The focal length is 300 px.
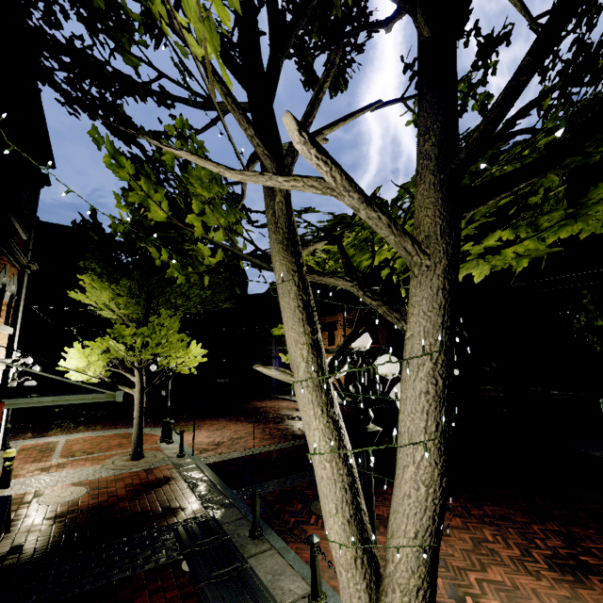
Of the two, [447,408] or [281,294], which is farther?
[281,294]

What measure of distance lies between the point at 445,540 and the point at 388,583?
5.19m

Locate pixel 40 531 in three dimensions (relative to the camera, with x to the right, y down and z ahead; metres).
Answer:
(-5.25, 4.64, 6.07)

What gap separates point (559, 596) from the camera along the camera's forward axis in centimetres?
449

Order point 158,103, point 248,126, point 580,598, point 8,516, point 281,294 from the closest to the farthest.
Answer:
point 248,126
point 281,294
point 158,103
point 580,598
point 8,516

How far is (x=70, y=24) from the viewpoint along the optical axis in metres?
73.8

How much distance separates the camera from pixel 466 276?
17859 mm

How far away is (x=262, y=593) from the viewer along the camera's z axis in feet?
12.1

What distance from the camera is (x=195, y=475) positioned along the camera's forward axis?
8.80m

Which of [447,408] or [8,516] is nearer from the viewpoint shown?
[447,408]

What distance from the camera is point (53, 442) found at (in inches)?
489

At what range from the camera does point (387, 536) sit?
2.15 meters

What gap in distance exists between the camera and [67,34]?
74.2 meters

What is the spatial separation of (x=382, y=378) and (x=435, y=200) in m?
21.4

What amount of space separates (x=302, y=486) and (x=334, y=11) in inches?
381

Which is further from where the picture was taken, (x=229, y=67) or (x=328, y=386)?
(x=229, y=67)

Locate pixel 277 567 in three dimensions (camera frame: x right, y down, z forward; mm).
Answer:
(-394, 4362, 4941)

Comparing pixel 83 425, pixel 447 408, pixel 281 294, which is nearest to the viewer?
pixel 447 408

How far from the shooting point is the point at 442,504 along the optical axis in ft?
6.45

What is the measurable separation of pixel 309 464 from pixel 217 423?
8.00 m

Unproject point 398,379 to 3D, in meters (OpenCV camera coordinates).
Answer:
(0.99, 0.80, 3.09)

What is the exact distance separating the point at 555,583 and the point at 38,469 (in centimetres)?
1312

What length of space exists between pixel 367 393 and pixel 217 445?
35.5ft
